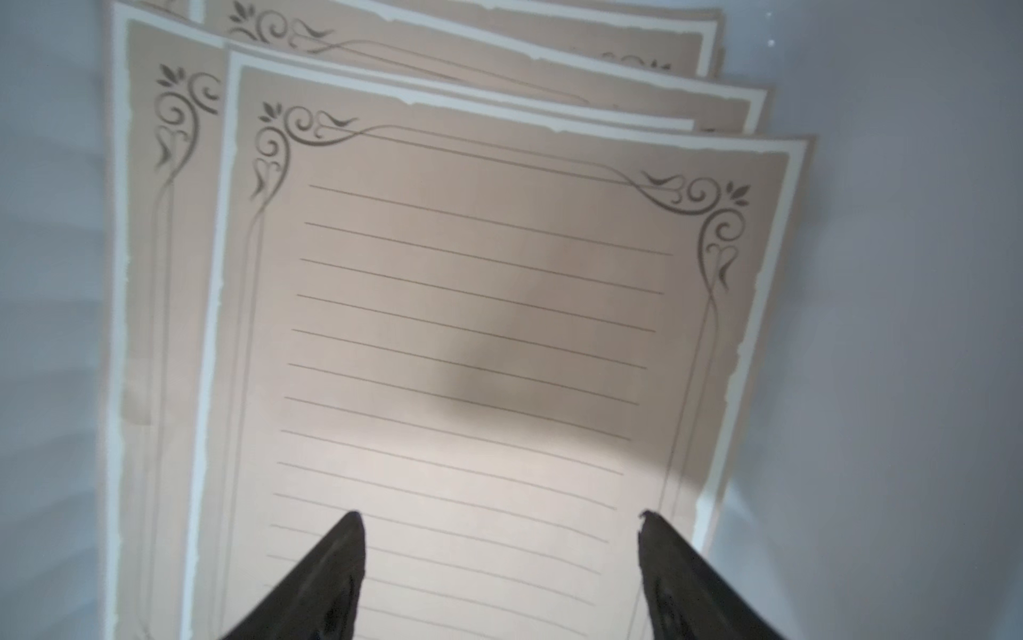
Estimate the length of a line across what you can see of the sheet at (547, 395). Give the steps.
Physical span ≈ 19.1 cm
Opposite edges: (207, 343), (737, 425)
Apparent span = sqrt((737 - 207)^2 + (425 - 343)^2) = 536 px
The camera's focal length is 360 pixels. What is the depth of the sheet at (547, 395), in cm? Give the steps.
Distance = focal length * physical span / apparent span = 360 * 19.1 / 536 = 12.8 cm
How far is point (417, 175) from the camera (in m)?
0.122
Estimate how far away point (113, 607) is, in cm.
14.1
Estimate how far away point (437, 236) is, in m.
0.124
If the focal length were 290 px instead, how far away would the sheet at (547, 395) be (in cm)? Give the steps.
Distance = focal length * physical span / apparent span = 290 * 19.1 / 536 = 10.3 cm
